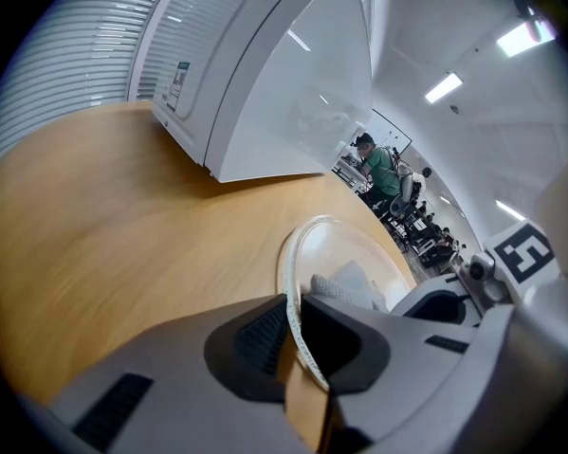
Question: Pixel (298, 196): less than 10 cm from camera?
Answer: no

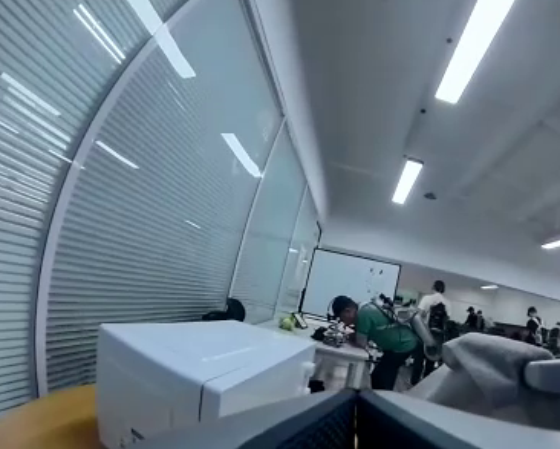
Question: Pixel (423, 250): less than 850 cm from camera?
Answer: yes

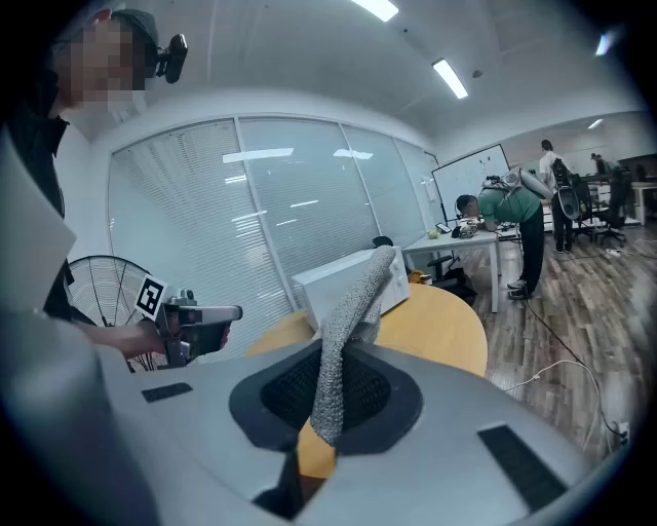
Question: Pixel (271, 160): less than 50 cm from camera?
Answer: no

